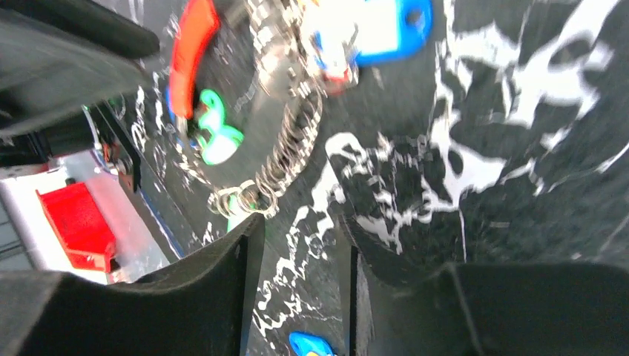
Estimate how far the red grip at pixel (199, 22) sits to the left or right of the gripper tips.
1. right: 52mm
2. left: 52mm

2. left: 52mm

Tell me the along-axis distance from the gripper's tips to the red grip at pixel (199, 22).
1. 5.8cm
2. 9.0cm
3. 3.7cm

2. 9.0cm

